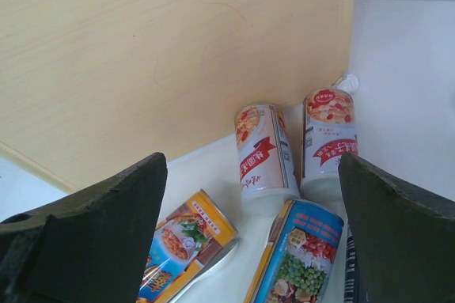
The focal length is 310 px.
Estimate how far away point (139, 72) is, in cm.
29.8
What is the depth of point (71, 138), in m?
0.32
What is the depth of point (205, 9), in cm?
27.7
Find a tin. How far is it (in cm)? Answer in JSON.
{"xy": [290, 280], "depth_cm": 26.6}
